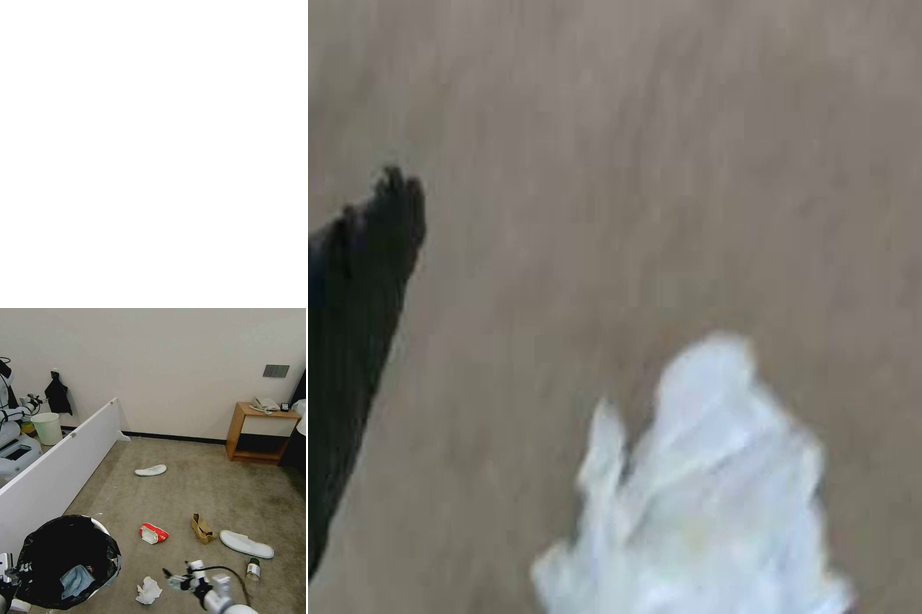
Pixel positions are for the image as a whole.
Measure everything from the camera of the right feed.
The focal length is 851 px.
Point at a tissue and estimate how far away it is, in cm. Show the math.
Position in the image: (686, 542)
Edges: (536, 597), (823, 474)
Apparent span = sqrt((823 - 536)^2 + (597 - 474)^2) = 312 px
Actual span ≈ 11.4 cm
Distance from the camera = focal length * actual span / apparent span = 851 * 11.4 / 312 = 31.1 cm
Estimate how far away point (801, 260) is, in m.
0.362
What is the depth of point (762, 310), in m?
0.356
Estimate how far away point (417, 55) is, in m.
0.470
